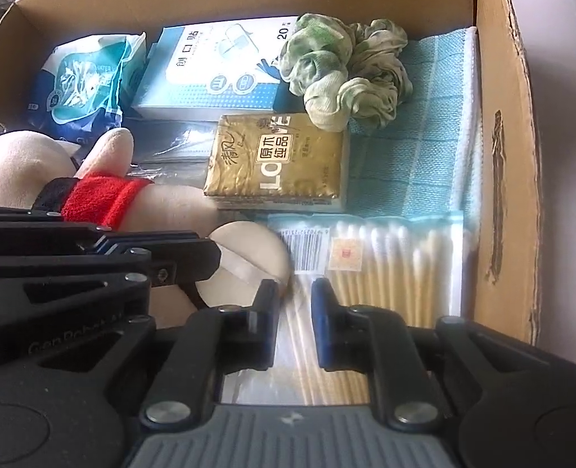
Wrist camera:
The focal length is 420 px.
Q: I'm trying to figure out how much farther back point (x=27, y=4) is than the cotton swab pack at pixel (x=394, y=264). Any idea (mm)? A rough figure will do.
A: 59 mm.
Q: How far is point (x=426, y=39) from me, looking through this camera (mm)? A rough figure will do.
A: 222 mm.
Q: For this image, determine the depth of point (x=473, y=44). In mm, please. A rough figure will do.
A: 203 mm.
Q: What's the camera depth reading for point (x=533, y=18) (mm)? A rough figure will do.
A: 245 mm.
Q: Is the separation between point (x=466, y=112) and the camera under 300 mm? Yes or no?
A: Yes.
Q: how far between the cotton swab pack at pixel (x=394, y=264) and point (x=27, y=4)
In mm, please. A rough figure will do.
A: 331 mm.
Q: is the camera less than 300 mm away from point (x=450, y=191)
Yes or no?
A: Yes.
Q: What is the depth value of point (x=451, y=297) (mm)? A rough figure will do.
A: 183 mm.
